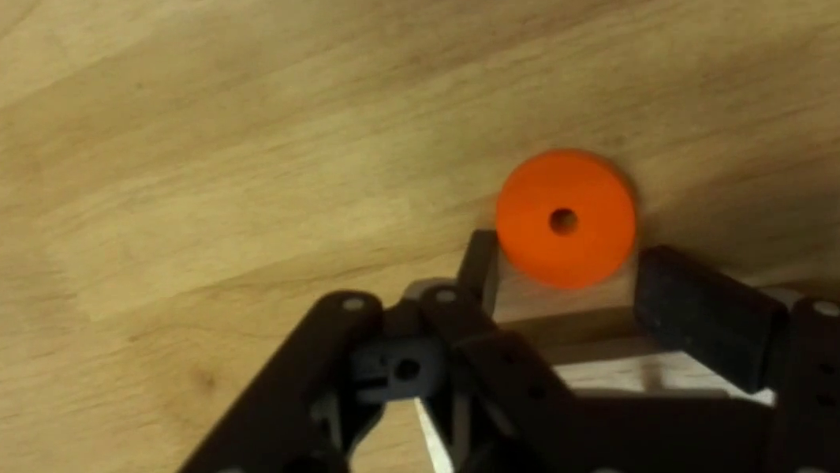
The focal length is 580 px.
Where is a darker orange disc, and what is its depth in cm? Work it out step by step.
Pixel: (565, 204)
Edge pixels: (496, 219), (635, 219)
Size in the image = 635 − 496 = 139 px
True size ≈ 3.6 cm
Distance from the camera = focal length × true size ÷ size in the image = 580 × 3.6 ÷ 139 = 15.0 cm
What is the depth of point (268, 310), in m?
0.19
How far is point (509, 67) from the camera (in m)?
0.15
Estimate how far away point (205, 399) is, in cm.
19.9
